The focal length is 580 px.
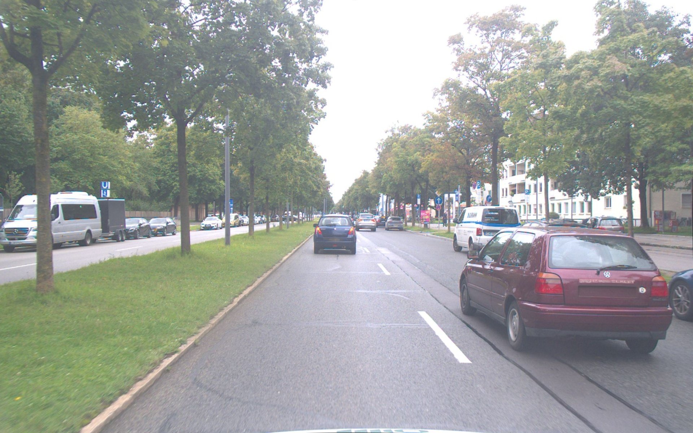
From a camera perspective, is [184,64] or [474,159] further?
[474,159]

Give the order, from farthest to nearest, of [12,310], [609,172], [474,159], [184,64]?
[609,172] → [474,159] → [184,64] → [12,310]

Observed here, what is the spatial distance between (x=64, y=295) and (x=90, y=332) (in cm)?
210

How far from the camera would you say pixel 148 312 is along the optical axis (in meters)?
7.61

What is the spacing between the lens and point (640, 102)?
15.5m

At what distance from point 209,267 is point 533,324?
31.2ft

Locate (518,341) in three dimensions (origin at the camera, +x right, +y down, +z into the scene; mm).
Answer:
(2040, 1505, 7168)

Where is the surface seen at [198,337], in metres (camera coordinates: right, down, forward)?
(-1.81, 1.40, 6.88)

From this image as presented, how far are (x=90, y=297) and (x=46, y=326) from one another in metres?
1.45

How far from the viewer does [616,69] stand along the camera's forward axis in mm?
14548

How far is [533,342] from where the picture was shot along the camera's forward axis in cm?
625

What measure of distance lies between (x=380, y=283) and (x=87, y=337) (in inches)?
311

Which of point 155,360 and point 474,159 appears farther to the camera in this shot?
point 474,159

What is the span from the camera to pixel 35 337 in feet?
20.5

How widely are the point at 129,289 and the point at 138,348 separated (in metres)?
4.72

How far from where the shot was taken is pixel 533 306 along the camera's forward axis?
639 cm

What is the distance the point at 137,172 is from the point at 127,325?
235 feet

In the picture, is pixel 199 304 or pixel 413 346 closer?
pixel 413 346

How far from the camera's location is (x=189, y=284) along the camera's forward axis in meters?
10.9

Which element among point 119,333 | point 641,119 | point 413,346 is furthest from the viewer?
point 641,119

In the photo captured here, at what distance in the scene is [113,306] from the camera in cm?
791

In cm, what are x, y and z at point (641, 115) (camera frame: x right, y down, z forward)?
(762, -245, 1536)

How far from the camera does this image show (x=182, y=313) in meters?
7.79
